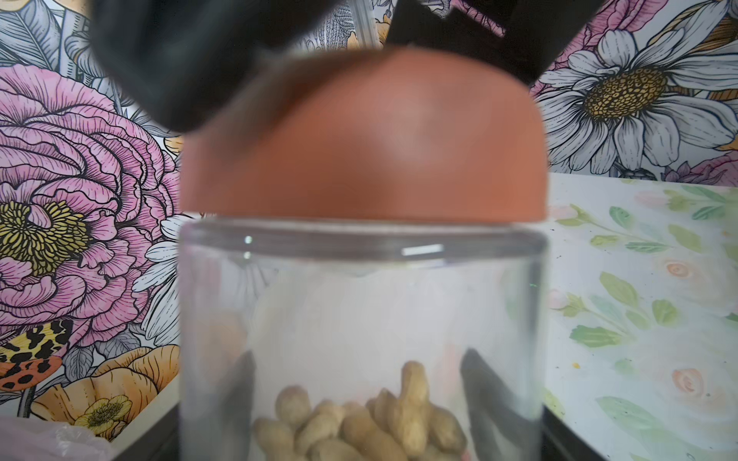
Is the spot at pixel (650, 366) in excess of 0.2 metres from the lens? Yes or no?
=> Yes
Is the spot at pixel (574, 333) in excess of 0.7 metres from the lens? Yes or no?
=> No
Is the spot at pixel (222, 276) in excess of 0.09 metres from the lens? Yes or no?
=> Yes
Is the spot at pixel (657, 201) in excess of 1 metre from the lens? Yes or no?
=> No
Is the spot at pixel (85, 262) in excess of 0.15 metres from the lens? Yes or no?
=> Yes
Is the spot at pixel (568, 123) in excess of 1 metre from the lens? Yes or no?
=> No
